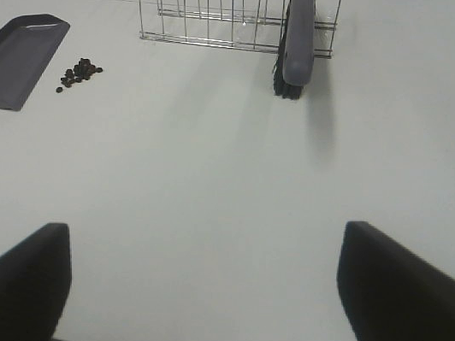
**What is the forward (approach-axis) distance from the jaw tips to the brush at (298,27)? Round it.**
Roughly 0.37m.

